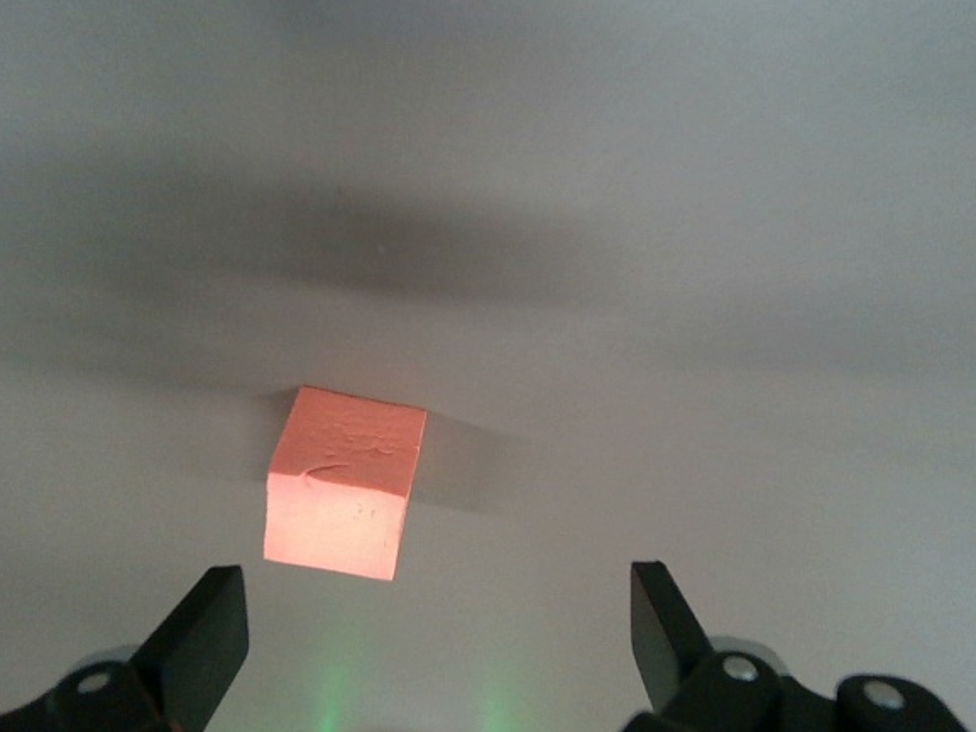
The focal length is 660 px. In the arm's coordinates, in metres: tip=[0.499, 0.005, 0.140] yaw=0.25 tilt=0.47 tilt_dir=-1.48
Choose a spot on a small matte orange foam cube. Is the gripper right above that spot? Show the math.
Small matte orange foam cube: pixel (340, 474)
Spot straight below the gripper: (480, 288)
Gap right in the image ≈ -0.059 m
Gap up in the image ≈ -0.066 m
Image right, in the arm's axes = (cos(yaw), sin(yaw)) = (cos(0.25), sin(0.25)) = (0.969, 0.247)
Image up, in the arm's axes = (-sin(yaw), cos(yaw)) = (-0.247, 0.969)
Move = gap right · image right + gap up · image up = -0.059 · (0.969, 0.247) + (-0.066) · (-0.247, 0.969) = (-0.041, -0.079) m
Target = tip + move = (0.499, 0.005) + (-0.041, -0.079) = (0.458, -0.074) m
Length of the move = √((-0.041)² + (-0.079)²) = 0.089 m
Lined up (within 0.02 m)? 0.089 ≥ 0.02, so no
